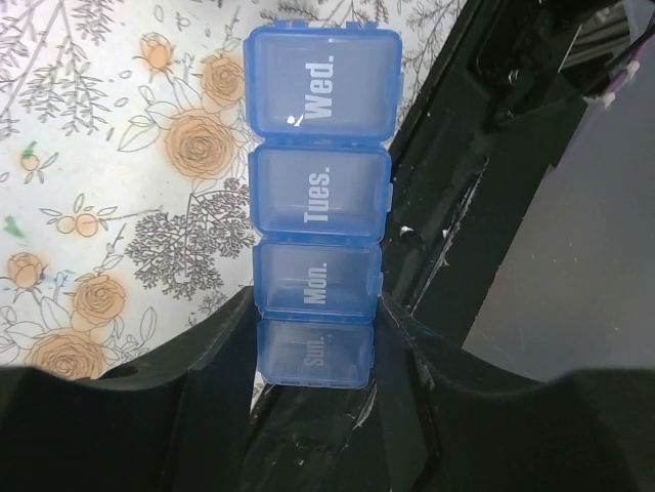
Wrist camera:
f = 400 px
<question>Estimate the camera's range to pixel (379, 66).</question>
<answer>about 10.1 centimeters</answer>
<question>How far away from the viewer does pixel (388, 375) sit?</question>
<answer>about 10.9 centimeters</answer>
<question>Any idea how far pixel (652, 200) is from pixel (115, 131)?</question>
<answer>about 45.5 centimeters</answer>
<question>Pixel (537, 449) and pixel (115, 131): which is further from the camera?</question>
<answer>pixel (115, 131)</answer>
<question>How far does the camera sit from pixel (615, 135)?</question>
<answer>about 35.0 centimeters</answer>
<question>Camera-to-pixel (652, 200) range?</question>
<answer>about 37.4 centimeters</answer>
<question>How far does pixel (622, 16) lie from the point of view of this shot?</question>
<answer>about 34.2 centimeters</answer>
